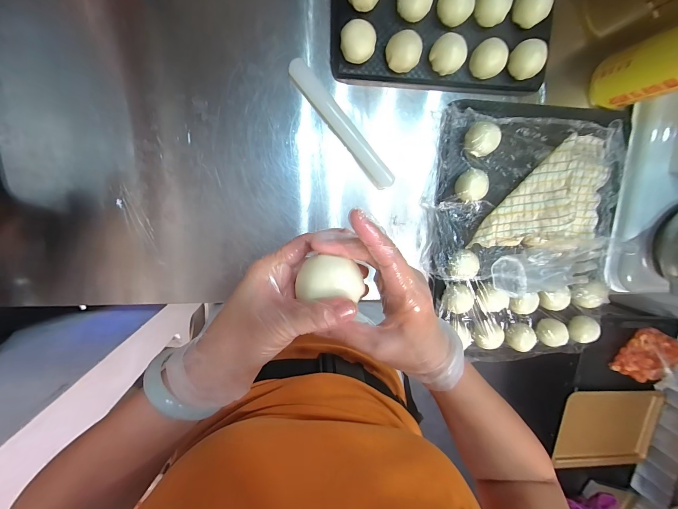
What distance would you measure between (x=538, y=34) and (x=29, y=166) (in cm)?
82.3

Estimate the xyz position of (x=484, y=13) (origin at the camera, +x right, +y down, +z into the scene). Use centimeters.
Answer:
(21.7, -36.1, 43.0)

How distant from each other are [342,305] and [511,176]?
437 mm

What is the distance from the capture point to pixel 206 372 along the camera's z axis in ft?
0.616

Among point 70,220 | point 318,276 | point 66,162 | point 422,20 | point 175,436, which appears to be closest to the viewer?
point 318,276

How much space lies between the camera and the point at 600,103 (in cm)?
50.3

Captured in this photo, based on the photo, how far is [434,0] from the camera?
416mm

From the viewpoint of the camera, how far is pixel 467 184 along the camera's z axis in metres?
0.456

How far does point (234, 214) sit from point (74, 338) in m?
0.472

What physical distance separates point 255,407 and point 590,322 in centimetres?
63.5

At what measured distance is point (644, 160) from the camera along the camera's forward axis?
522mm

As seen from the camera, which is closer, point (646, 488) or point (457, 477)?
point (457, 477)

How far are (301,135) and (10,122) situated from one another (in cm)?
42.0

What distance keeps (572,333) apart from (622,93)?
43.1 cm

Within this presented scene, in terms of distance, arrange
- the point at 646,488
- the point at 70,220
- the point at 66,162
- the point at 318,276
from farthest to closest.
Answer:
1. the point at 646,488
2. the point at 70,220
3. the point at 66,162
4. the point at 318,276

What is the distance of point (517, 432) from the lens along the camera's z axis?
0.273 meters

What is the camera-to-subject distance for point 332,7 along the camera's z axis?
41.2 centimetres

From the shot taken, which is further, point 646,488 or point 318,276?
point 646,488

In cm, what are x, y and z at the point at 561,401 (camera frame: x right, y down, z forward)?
(95.2, 62.9, 122.7)

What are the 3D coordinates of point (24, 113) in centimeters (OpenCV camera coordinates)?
(-47.5, -21.3, 43.4)

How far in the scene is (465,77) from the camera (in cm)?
46.7

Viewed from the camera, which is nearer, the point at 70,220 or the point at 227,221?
the point at 227,221

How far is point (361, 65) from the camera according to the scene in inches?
16.95
